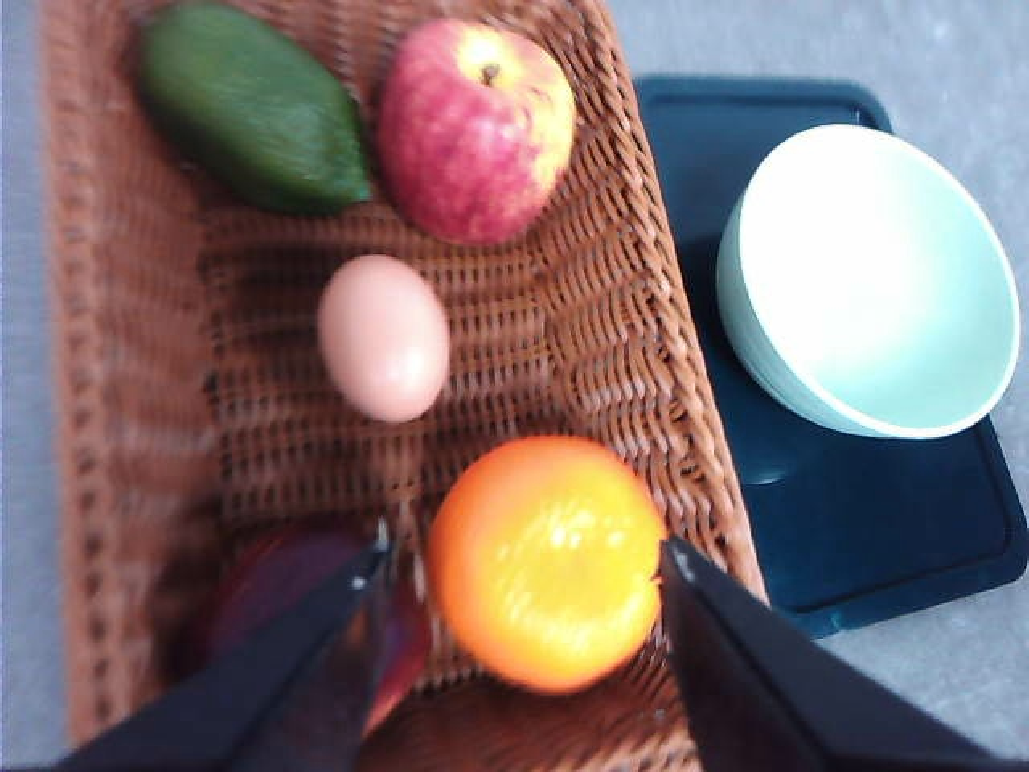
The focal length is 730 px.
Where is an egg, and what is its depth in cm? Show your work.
Pixel: (383, 336)
Edge pixels: (382, 254), (382, 420)
Size in the image = 420 − 254 = 166 px
True size ≈ 5.8 cm
Distance from the camera = focal length × true size / size in the image = 730 × 5.8 / 166 = 25.5 cm
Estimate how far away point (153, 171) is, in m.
0.249
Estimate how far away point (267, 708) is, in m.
0.078
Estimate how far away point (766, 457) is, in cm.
33.0
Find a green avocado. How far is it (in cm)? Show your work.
Pixel: (241, 97)
Edge pixels: (210, 169), (307, 53)
Size in the image = √((307 − 210)² + (169 − 53)²) = 151 px
True size ≈ 5.1 cm
Distance from the camera = focal length × true size / size in the image = 730 × 5.1 / 151 = 24.7 cm
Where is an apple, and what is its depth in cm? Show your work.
Pixel: (476, 105)
Edge pixels: (446, 240), (499, 31)
Size in the image = √((499 − 446)² + (240 − 31)²) = 216 px
True size ≈ 7.5 cm
Distance from the camera = focal length × true size / size in the image = 730 × 7.5 / 216 = 25.3 cm
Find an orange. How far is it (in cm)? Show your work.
Pixel: (549, 531)
Edge pixels: (533, 689), (554, 438)
Size in the image = √((554 − 533)² + (689 − 438)²) = 252 px
True size ≈ 7.6 cm
Distance from the camera = focal length × true size / size in the image = 730 × 7.6 / 252 = 22.0 cm
